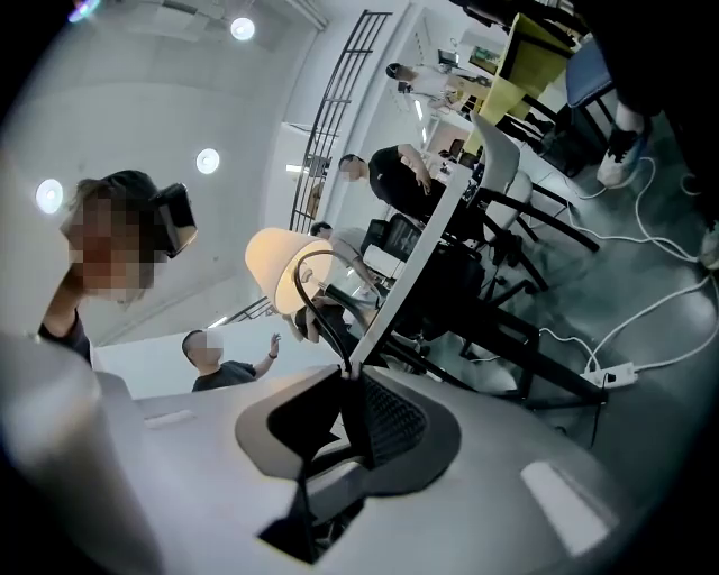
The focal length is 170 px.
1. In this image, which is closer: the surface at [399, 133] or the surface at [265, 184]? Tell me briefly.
That's the surface at [399, 133].
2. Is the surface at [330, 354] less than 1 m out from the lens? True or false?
False.
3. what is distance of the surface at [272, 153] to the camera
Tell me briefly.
The depth is 3.47 m.
